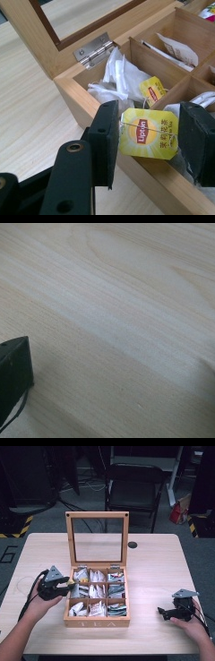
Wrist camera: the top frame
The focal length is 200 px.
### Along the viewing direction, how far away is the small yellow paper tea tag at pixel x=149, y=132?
That's 3.9 inches.

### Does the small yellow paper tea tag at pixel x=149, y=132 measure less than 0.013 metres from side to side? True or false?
False.

